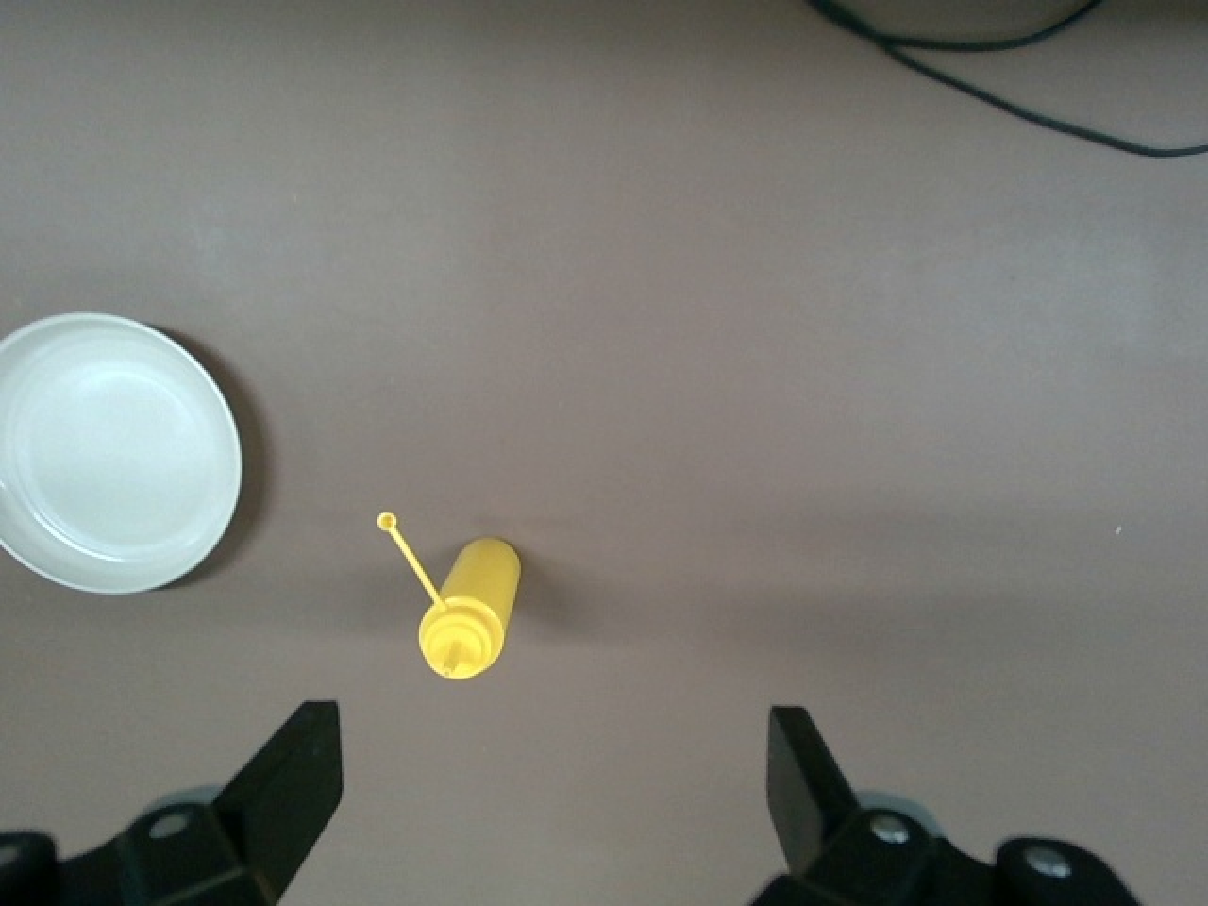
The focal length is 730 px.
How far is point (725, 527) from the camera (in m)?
0.541
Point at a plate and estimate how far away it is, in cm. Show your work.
Location: (119, 438)
Edge pixels: (120, 318), (120, 591)
Size in the image = 591 - 318 = 273 px
Actual size ≈ 19.8 cm
Distance = focal length * actual size / size in the image = 730 * 19.8 / 273 = 52.9 cm
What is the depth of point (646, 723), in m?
0.564
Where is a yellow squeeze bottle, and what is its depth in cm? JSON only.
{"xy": [463, 627], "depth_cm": 40.0}
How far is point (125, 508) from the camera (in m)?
0.534
